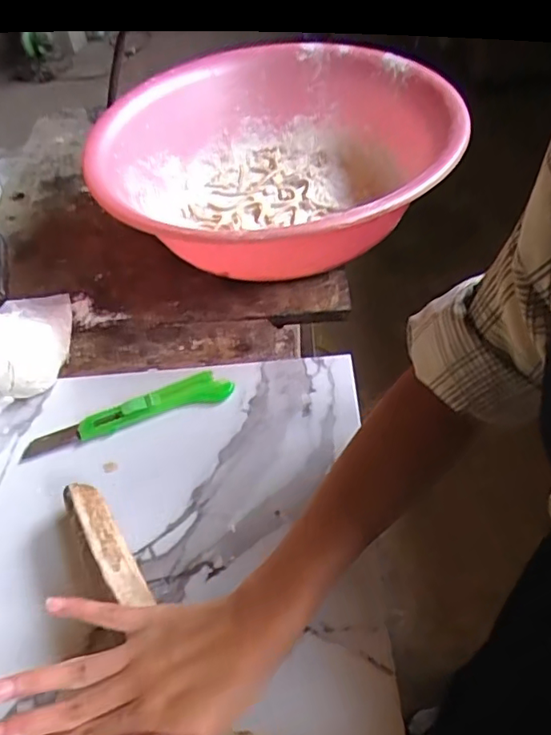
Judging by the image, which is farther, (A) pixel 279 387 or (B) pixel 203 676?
(A) pixel 279 387

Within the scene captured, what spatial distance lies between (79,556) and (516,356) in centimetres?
32.5

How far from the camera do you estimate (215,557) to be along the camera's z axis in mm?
433

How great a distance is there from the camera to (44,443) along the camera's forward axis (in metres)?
0.510

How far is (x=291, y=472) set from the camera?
47.2 centimetres

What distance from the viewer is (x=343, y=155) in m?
0.774

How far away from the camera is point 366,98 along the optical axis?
0.753 metres

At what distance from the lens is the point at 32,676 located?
0.328 metres

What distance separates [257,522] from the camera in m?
0.447

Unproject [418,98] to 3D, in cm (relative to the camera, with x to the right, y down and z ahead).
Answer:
(17.5, -32.9, 69.7)

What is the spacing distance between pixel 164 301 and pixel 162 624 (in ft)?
1.197

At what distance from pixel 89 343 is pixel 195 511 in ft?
0.799

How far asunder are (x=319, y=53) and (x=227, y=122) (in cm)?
15.2

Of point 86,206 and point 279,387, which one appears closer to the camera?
point 279,387

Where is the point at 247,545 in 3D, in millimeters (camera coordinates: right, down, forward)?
(-22, 136, 436)

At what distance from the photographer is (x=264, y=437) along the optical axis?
0.496 meters

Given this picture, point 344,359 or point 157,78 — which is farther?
point 157,78

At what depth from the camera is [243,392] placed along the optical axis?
52.6 cm

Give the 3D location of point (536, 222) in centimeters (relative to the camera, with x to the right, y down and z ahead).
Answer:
(12.1, -6.7, 26.4)

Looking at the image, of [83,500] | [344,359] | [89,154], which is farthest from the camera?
[89,154]

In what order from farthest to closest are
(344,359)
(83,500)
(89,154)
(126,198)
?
(126,198) > (89,154) > (344,359) > (83,500)

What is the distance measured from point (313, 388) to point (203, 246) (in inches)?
6.54

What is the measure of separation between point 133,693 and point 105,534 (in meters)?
0.126
